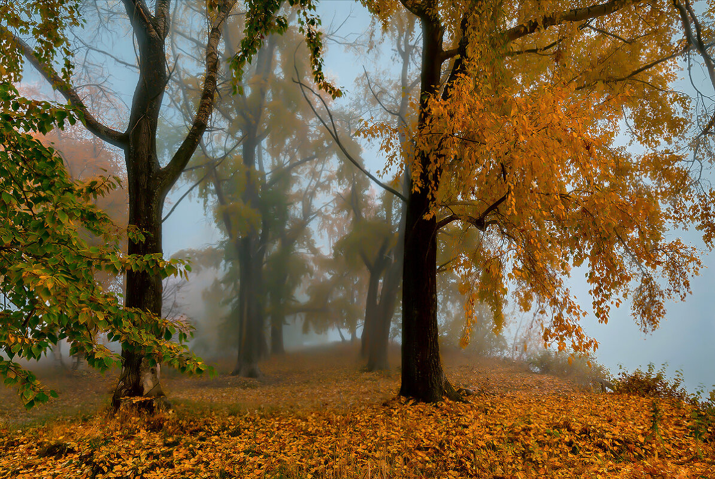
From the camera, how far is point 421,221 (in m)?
5.82

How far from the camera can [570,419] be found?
4480mm

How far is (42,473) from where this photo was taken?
3.41 m

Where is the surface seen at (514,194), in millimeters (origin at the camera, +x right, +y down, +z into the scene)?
(1676, -478, 4195)

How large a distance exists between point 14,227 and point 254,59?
10756 mm

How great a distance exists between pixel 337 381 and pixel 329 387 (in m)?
0.68

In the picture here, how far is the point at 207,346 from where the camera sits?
1098 centimetres

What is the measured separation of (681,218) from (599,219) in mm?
3101

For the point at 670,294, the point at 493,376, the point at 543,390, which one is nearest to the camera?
the point at 670,294

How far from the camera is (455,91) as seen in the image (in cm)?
442

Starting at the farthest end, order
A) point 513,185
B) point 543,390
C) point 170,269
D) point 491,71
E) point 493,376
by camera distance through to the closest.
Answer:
point 493,376 → point 543,390 → point 491,71 → point 513,185 → point 170,269

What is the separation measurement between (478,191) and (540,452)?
2.78m

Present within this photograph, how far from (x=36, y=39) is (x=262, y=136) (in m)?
5.75

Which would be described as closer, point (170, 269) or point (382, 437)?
point (170, 269)

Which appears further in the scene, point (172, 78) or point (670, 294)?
point (172, 78)

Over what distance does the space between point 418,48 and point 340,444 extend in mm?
10475

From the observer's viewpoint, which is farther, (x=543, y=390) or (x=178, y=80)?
(x=178, y=80)

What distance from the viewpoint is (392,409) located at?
5230 millimetres

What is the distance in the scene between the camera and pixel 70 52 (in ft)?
18.4

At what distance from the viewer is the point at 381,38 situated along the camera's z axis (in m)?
11.4

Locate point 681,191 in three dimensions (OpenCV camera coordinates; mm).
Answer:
(5526, -813, 6691)

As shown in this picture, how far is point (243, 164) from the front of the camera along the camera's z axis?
10.4 metres

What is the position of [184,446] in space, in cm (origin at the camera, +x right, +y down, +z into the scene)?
(-181, 217, 410)
